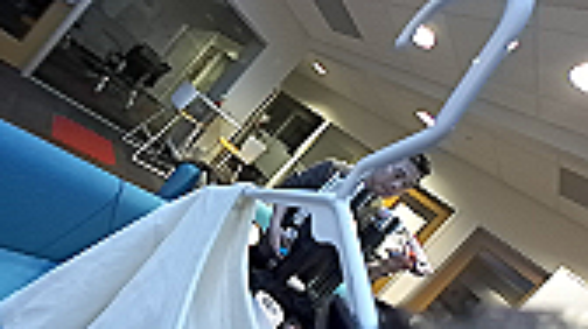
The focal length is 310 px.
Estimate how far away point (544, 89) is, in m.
2.23
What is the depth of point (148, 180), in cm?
332.7
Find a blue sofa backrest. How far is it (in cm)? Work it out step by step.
Location: (68, 204)
Edge pixels: (37, 252), (82, 161)
Size in pixels = √((82 - 37)² + (252 - 161)²) = 102 px
Real size ≈ 29.7 cm
Distance from the camera = focal length × real size / size in pixels = 310 × 29.7 / 102 = 90.3 cm
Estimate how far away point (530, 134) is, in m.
2.49
